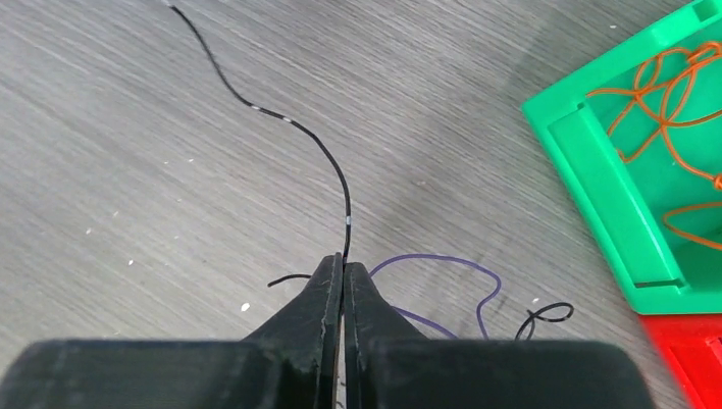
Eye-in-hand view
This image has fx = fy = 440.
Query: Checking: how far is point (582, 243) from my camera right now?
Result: Point (582, 243) appears at a camera distance of 24.7 centimetres.
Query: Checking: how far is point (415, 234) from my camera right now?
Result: Point (415, 234) appears at a camera distance of 25.7 centimetres.
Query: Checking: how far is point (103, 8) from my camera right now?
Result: Point (103, 8) appears at a camera distance of 26.5 centimetres.
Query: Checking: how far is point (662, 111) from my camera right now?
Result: Point (662, 111) appears at a camera distance of 23.0 centimetres.
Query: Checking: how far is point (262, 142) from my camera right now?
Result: Point (262, 142) appears at a camera distance of 26.2 centimetres.
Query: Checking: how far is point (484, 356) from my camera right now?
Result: Point (484, 356) appears at a camera distance of 3.4 centimetres.
